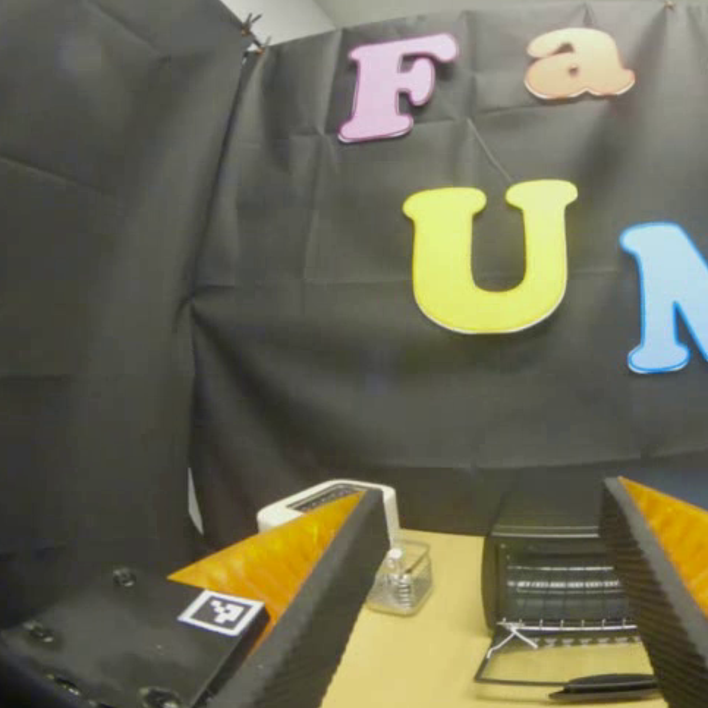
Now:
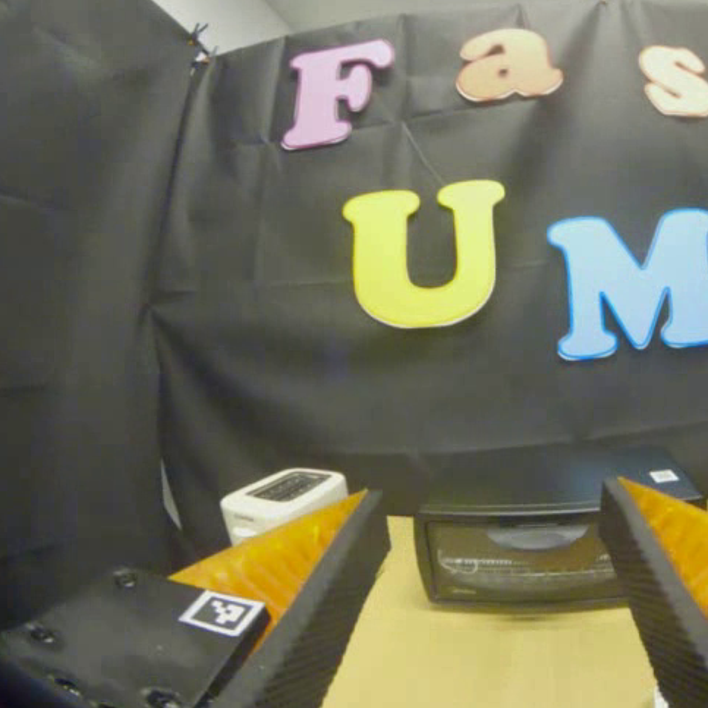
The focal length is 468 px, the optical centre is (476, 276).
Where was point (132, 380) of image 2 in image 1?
[164, 376]
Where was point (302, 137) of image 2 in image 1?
[361, 129]
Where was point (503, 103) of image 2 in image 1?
[574, 102]
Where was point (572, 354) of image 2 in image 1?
[642, 366]
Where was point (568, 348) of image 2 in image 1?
[638, 359]
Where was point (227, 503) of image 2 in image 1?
[264, 515]
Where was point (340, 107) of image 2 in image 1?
[402, 101]
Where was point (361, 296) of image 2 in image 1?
[420, 298]
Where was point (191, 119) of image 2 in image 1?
[242, 108]
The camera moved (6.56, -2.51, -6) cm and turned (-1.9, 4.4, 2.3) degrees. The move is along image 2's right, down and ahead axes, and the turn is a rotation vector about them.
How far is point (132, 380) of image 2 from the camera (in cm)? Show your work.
Same point in image 1: (164, 376)
Lens distortion: too large to triangulate
Depth by eye ~ 83.4 cm
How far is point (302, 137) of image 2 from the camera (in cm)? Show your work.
Same point in image 1: (361, 129)
Lens distortion: too large to triangulate
Depth by eye ~ 114.1 cm
